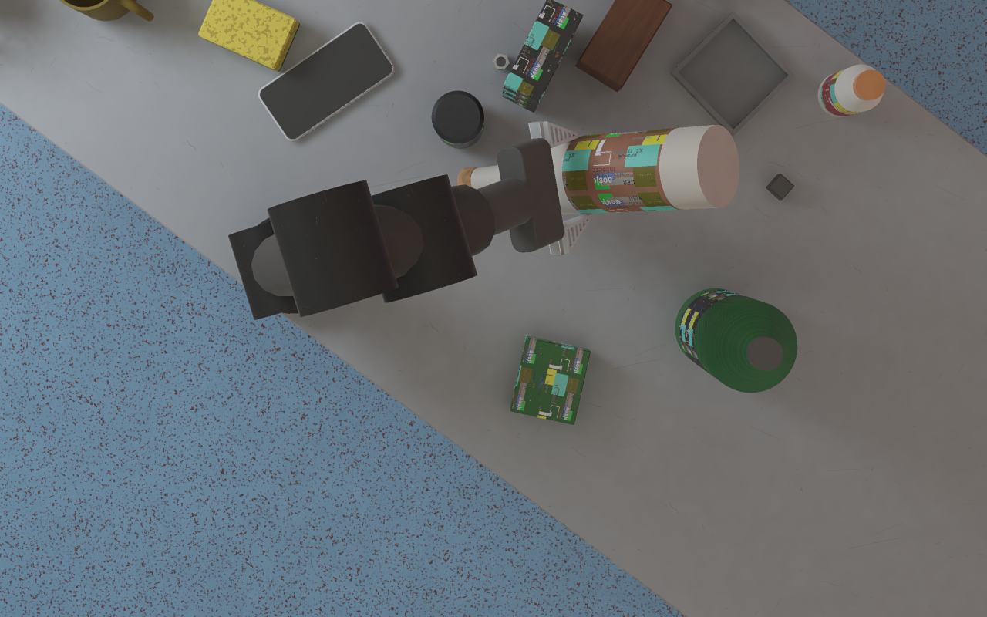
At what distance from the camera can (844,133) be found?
5.486 feet

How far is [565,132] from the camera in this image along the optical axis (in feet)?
4.795

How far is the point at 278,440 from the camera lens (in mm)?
2357

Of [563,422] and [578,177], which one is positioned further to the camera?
[563,422]

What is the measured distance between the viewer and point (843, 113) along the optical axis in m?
1.626

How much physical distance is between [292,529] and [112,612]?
1.010 feet

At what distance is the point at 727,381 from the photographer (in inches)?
56.96

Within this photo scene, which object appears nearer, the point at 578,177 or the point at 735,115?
the point at 578,177

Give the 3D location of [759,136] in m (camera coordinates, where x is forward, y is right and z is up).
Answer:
(1.672, 0.291, 0.187)

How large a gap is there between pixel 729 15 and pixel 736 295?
0.326 metres

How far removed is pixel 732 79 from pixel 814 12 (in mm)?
720

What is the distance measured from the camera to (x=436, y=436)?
7.735ft

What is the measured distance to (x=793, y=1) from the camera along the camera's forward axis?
2.318 metres

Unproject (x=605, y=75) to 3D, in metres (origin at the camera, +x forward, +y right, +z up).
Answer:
(1.604, 0.117, 0.244)

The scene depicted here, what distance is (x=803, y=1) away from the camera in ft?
7.605

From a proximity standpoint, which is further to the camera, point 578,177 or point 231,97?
point 231,97

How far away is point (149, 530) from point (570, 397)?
0.967 metres
